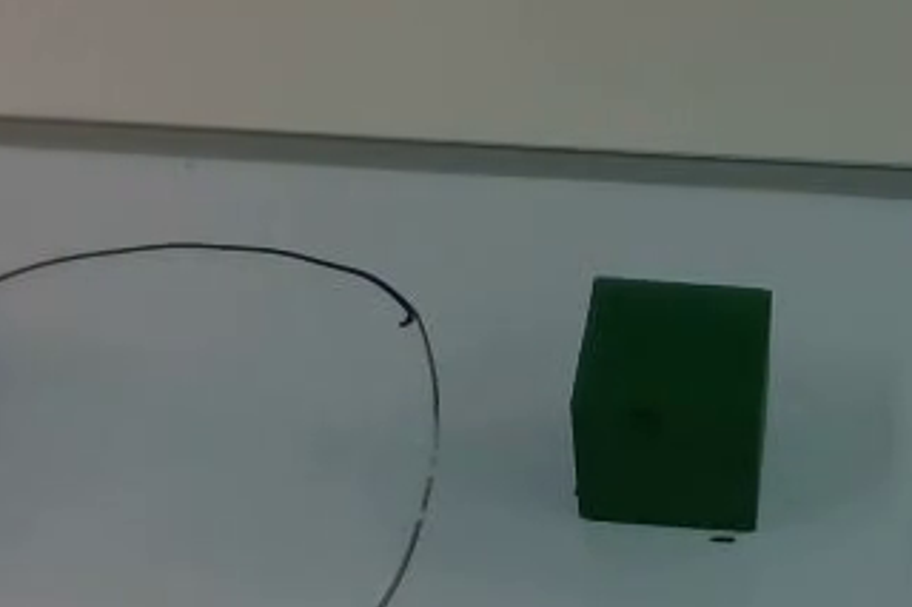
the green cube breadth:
0.051 metres
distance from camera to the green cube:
0.453 metres
